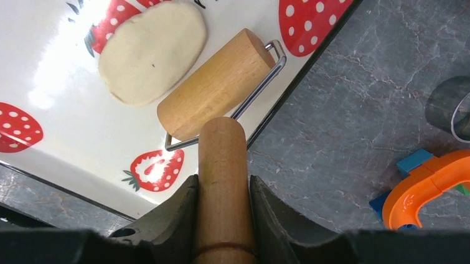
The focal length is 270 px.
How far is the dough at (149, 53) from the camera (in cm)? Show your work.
Real span ≈ 10.3 cm
Edge pixels: (106, 86), (202, 14)
Span in pixels = √((202 - 106)² + (86 - 14)²) = 120 px
Depth = focal length · real span / span in pixels = 270 · 10.3 / 120 = 23.2 cm
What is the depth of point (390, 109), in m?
0.28
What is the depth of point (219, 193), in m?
0.12
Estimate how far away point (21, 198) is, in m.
0.28
